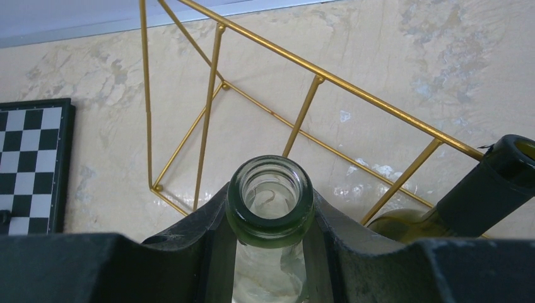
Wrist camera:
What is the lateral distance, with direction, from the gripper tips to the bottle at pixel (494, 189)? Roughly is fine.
Right: 5 inches

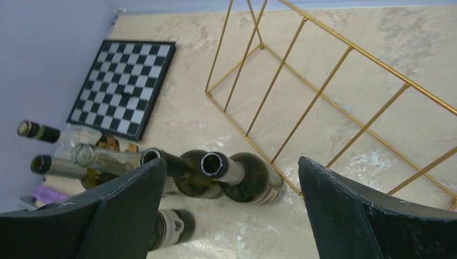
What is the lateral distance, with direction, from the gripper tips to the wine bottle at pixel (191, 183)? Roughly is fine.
Left: 2 inches

